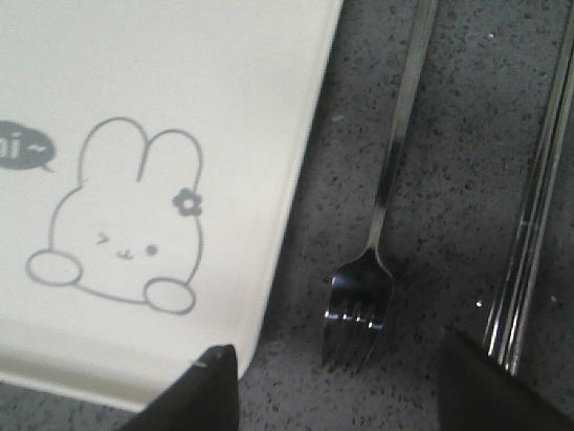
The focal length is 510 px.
(1) The silver fork @ (381, 209) would end up on which side, left or right, if the picture were turned through 180°?
Solution: Left
(2) If I pad the canvas so the silver fork @ (381, 209) ends up centred, which side needs no padding, right or left?
Solution: Left
